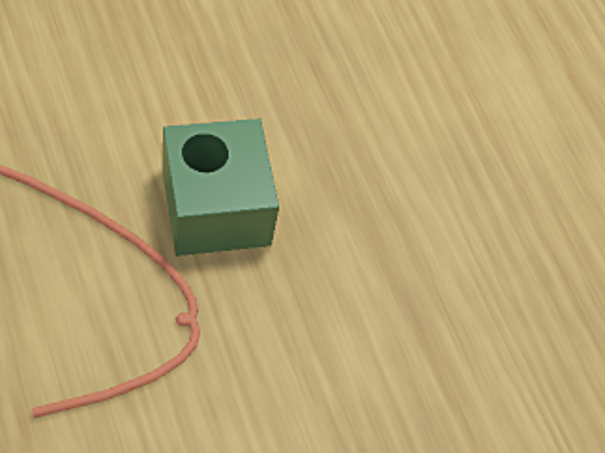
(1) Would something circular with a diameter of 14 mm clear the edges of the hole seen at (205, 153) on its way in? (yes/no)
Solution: yes
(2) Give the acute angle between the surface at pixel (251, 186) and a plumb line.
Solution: about 90°
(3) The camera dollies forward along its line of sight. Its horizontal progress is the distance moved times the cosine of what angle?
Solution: about 59°
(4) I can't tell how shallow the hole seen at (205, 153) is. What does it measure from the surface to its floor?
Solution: about 39 mm
